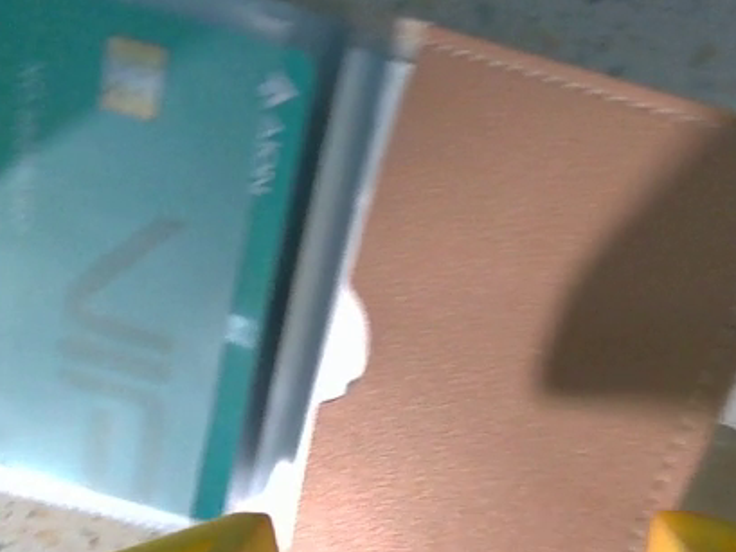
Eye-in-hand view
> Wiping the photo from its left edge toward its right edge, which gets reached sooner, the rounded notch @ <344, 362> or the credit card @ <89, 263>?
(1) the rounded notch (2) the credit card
(2)
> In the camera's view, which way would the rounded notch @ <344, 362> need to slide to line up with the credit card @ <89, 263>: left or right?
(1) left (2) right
(1)
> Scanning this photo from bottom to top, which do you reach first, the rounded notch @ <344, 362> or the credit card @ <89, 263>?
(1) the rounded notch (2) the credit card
(1)
